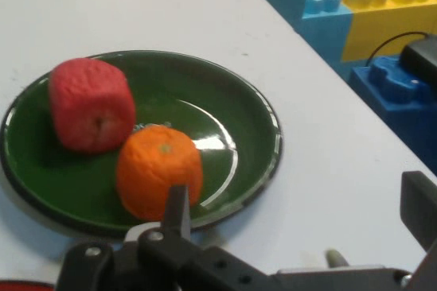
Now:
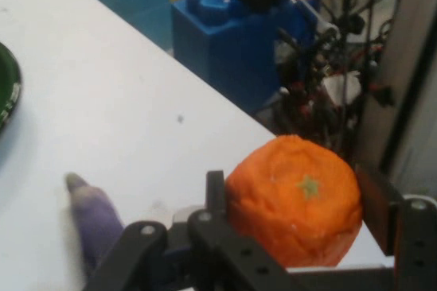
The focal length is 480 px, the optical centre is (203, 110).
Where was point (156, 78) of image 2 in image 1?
[393, 164]
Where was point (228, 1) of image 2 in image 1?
[417, 82]
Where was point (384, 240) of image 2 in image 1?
on the gripper
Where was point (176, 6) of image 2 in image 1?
[356, 72]
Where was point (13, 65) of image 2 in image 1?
[274, 118]
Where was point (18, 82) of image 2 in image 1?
[279, 135]
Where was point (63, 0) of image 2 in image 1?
[298, 58]
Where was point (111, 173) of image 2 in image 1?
[353, 254]
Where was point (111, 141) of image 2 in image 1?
[351, 220]
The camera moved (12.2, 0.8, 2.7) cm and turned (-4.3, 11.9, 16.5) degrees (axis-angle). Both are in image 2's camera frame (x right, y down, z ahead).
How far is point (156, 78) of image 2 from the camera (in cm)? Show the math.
In image 1: (393, 164)
Lens distortion: small
Without the rotation = (393, 164) rotated by (4.3, -11.9, -16.5) degrees = (288, 87)
Disparity in x = 288 − 156 = 132 px
Pixels from centre = 288 − 203 = 85 px
Depth = (focal length × move right − pixels from centre × move ahead) ÷ disparity = (480 × 12.2 − 85 × 2.7) ÷ 132 = (5856 − 229.5) ÷ 132 = 5626.5 ÷ 132 = 42.6 cm
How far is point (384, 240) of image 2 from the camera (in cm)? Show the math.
In image 1: it moves with the camera, so can't triangulate
Estimated depth ≈ 15.0 cm
